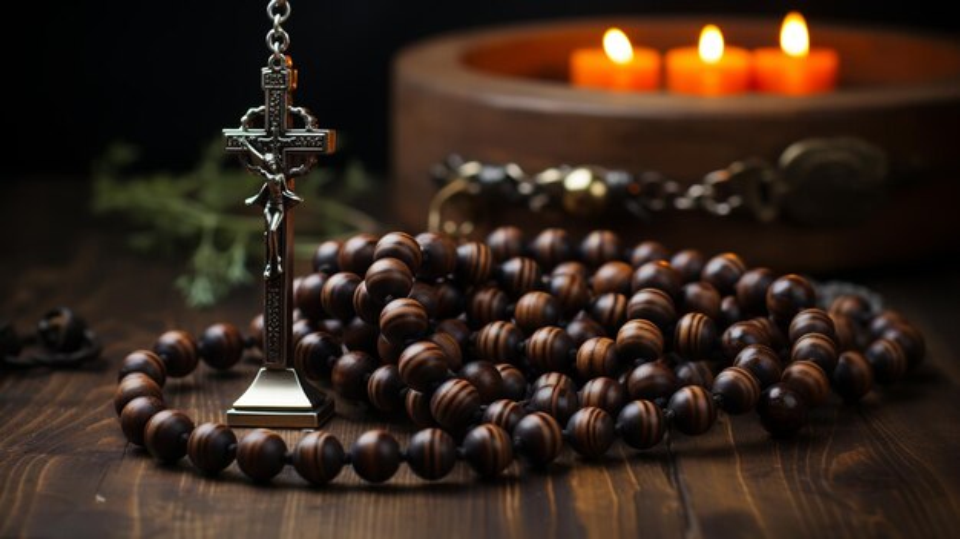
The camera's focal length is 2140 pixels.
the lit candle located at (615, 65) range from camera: 815 millimeters
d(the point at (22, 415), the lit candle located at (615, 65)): 305 millimeters
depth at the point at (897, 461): 571 millimeters
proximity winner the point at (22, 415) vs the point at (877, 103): The point at (22, 415)
